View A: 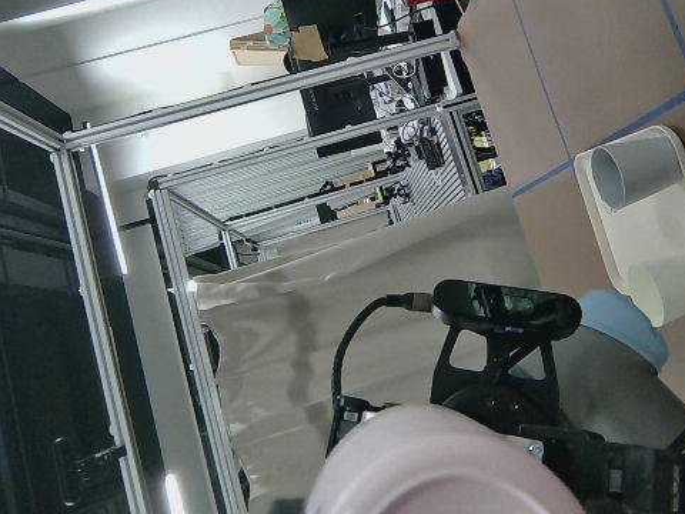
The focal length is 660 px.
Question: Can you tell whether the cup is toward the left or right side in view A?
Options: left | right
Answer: right

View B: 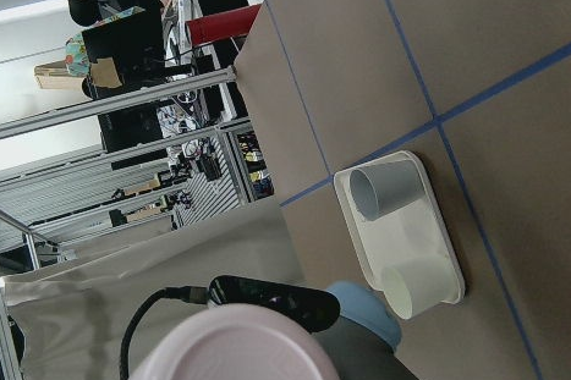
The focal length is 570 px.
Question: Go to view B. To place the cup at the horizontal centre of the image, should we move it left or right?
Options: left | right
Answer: left

